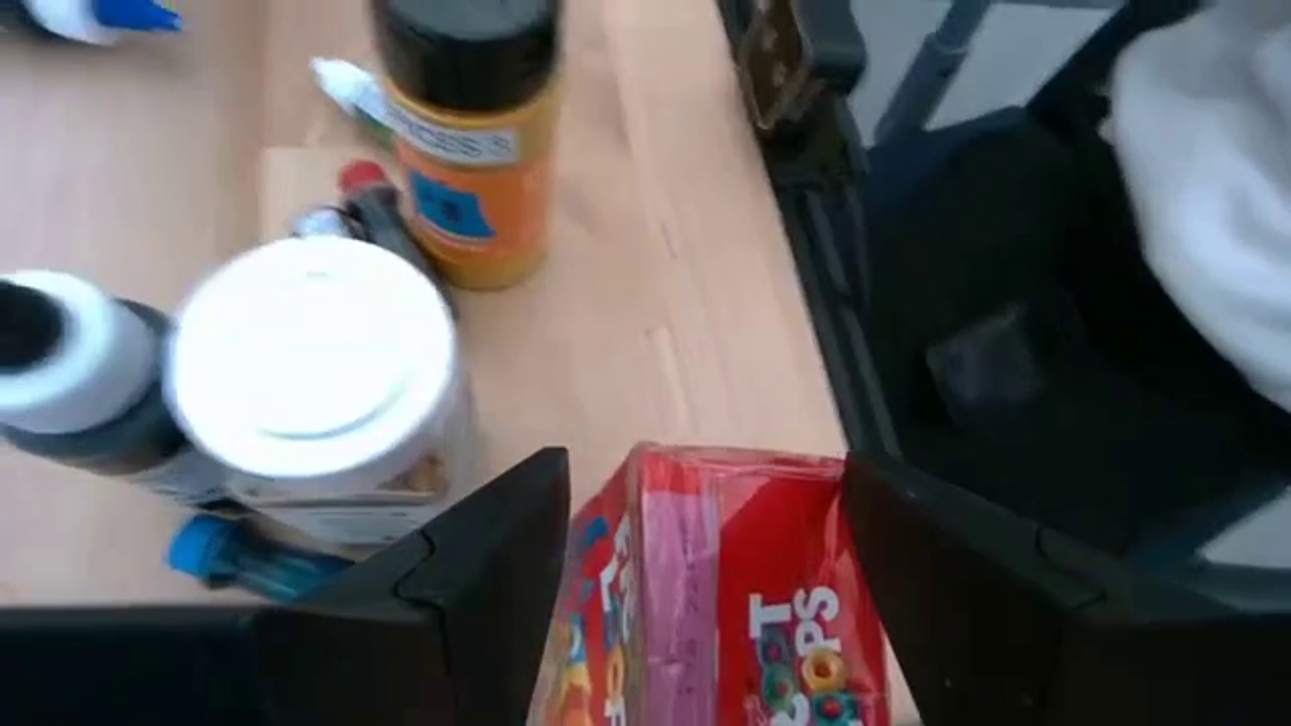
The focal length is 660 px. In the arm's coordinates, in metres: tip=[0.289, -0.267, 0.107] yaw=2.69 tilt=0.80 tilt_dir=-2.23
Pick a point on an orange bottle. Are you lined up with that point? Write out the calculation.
Orange bottle: pixel (468, 150)
Where the gripper would land if it went straight down: (711, 482)
Gap right in the image ≈ -0.050 m
Gap up in the image ≈ 0.092 m
Image right, in the arm's axes = (cos(yaw), sin(yaw)) = (cos(2.69), sin(2.69)) = (-0.900, 0.436)
Image up, in the arm's axes = (-sin(yaw), cos(yaw)) = (-0.436, -0.900)
Move = gap right × image right + gap up × image up = -0.050 × (-0.900, 0.436) + 0.092 × (-0.436, -0.900) = (0.005, -0.105) m
Target = tip + move = (0.289, -0.267) + (0.005, -0.105) = (0.294, -0.372) m
Length of the move = √(0.005² + (-0.105)²) = 0.105 m
Lined up (within 0.02 m)? 0.105 ≥ 0.02, so no
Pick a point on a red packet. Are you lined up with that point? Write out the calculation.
Red packet: pixel (705, 585)
Where the gripper would land if it went straight down: (711, 482)
Gap right in the image ≈ -0.003 m
Gap up in the image ≈ -0.017 m
Image right, in the arm's axes = (cos(yaw), sin(yaw)) = (cos(2.69), sin(2.69)) = (-0.900, 0.436)
Image up, in the arm's axes = (-sin(yaw), cos(yaw)) = (-0.436, -0.900)
Move = gap right × image right + gap up × image up = -0.003 × (-0.900, 0.436) + (-0.017) × (-0.436, -0.900) = (0.010, 0.014) m
Target = tip + move = (0.289, -0.267) + (0.010, 0.014) = (0.299, -0.253) m
Length of the move = √(0.010² + 0.014²) = 0.017 m
Lined up (within 0.02 m)? 0.017 < 0.02, so yes
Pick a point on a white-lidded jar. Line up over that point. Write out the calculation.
White-lidded jar: pixel (313, 374)
Where the gripper would land if it went straight down: (711, 482)
Gap right in the image ≈ -0.068 m
Gap up in the image ≈ 0.019 m
Image right, in the arm's axes = (cos(yaw), sin(yaw)) = (cos(2.69), sin(2.69)) = (-0.900, 0.436)
Image up, in the arm's axes = (-sin(yaw), cos(yaw)) = (-0.436, -0.900)
Move = gap right × image right + gap up × image up = -0.068 × (-0.900, 0.436) + 0.019 × (-0.436, -0.900) = (0.053, -0.047) m
Target = tip + move = (0.289, -0.267) + (0.053, -0.047) = (0.342, -0.314) m
Length of the move = √(0.053² + (-0.047)²) = 0.071 m
Lined up before moving (within 0.02 m)? 0.071 ≥ 0.02, so no
